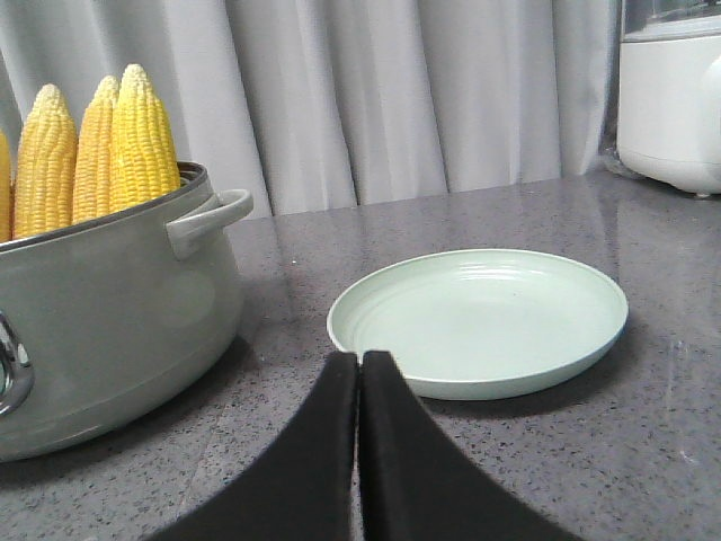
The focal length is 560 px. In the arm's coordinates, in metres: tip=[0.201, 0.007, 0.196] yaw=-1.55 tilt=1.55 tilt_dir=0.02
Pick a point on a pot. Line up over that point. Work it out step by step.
Pot: pixel (100, 304)
Spot straight below the gripper: below the picture
Offset right in the picture ≈ -0.149 m
Offset up in the picture ≈ 0.174 m
Picture right, in the arm's axes = (cos(yaw), sin(yaw)) = (cos(-1.55), sin(-1.55)) = (0.021, -1.000)
Picture up, in the arm's axes = (-sin(yaw), cos(yaw)) = (1.000, 0.021)
Move = offset right × picture right + offset up × picture up = -0.149 × (0.021, -1.000) + 0.174 × (1.000, 0.021) = (0.171, 0.153) m
Goal = tip + move = (0.201, 0.007) + (0.171, 0.153) = (0.372, 0.160) m
Length of the move = √(0.171² + 0.153²) = 0.229 m
Lined up to begin with (within 0.02 m)? 0.229 ≥ 0.02, so no
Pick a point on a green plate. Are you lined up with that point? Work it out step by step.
Green plate: pixel (484, 317)
Spot straight below the gripper: below the picture
Offset right in the picture ≈ 0.073 m
Offset up in the picture ≈ 0.257 m
Picture right, in the arm's axes = (cos(yaw), sin(yaw)) = (cos(-1.55), sin(-1.55)) = (0.021, -1.000)
Picture up, in the arm's axes = (-sin(yaw), cos(yaw)) = (1.000, 0.021)
Move = offset right × picture right + offset up × picture up = 0.073 × (0.021, -1.000) + 0.257 × (1.000, 0.021) = (0.259, -0.068) m
Goal = tip + move = (0.201, 0.007) + (0.259, -0.068) = (0.460, -0.061) m
Length of the move = √(0.259² + (-0.068)²) = 0.268 m
Lined up (within 0.02 m)? 0.268 ≥ 0.02, so no
